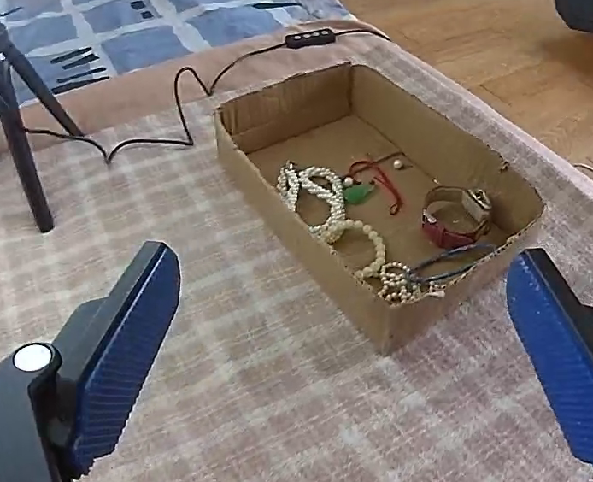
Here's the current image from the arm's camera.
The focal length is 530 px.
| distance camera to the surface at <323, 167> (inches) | 19.4 |
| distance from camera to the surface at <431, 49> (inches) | 52.1 |
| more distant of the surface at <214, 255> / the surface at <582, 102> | surface at <582, 102> |
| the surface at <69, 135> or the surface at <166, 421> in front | surface at <166, 421> |
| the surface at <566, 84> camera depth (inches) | 47.7 |
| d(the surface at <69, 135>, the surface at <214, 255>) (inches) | 9.2 |
